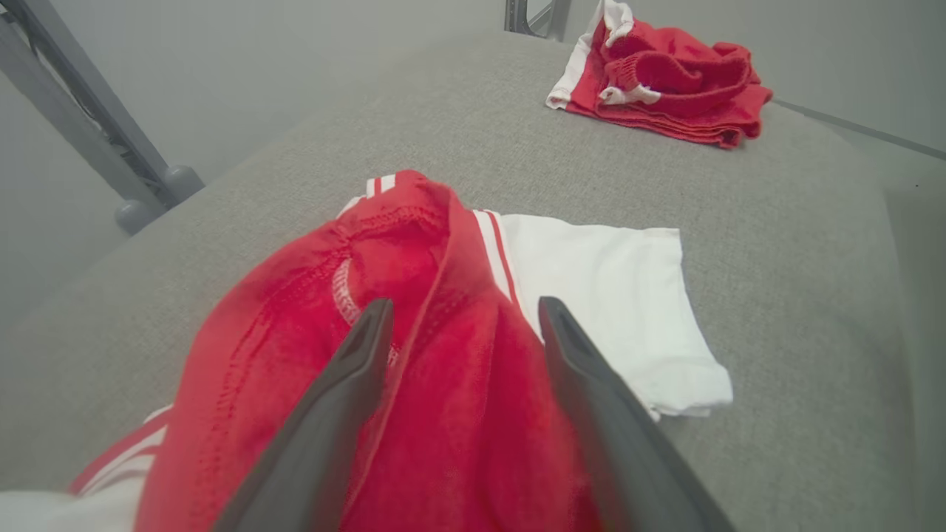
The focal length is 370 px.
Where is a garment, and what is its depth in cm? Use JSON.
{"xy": [648, 80], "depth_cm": 30.1}
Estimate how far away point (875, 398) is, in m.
0.186
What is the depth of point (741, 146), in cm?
29.6
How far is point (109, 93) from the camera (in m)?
0.390
